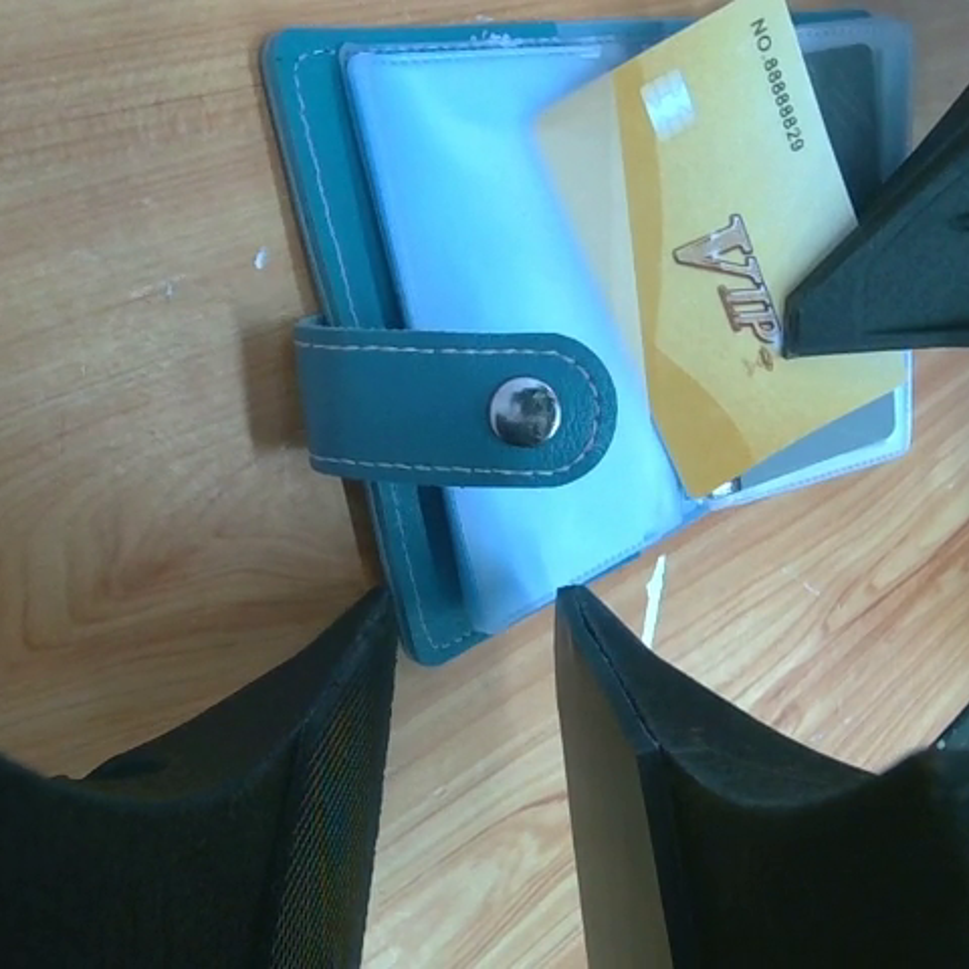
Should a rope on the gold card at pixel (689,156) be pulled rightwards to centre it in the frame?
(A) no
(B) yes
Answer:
(A) no
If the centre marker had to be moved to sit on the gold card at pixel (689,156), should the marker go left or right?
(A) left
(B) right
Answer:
(B) right
